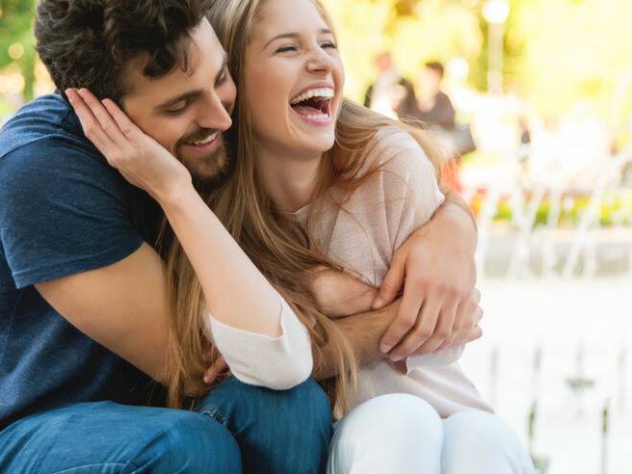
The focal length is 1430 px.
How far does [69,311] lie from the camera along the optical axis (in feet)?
7.72

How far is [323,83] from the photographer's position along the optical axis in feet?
8.84

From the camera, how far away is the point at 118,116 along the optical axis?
2390 mm

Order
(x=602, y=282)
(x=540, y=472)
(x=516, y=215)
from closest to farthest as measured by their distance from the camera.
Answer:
(x=540, y=472) → (x=602, y=282) → (x=516, y=215)

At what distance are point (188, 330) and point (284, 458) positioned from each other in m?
0.26

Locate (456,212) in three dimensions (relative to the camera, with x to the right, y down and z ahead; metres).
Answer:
(0.27, -0.05, 2.80)

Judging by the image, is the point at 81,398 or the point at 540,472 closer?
the point at 81,398

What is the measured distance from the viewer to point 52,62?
2465mm

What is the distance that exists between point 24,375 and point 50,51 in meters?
0.56

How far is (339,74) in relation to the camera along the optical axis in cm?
275

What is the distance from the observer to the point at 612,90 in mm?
23681

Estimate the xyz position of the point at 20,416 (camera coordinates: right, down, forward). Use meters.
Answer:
(-0.51, 0.31, 2.46)

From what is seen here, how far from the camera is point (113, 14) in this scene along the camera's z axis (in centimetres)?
233

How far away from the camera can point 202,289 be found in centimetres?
237

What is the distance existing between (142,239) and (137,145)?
0.17 m

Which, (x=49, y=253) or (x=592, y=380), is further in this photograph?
(x=592, y=380)

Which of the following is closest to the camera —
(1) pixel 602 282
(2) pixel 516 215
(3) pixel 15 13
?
(1) pixel 602 282

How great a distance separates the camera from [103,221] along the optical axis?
7.72 ft

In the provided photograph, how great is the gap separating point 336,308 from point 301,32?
532 millimetres

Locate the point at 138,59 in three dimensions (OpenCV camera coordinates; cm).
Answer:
(-30, -30, 239)

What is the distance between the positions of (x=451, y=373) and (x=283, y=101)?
1.98 ft

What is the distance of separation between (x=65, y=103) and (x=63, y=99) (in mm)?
15
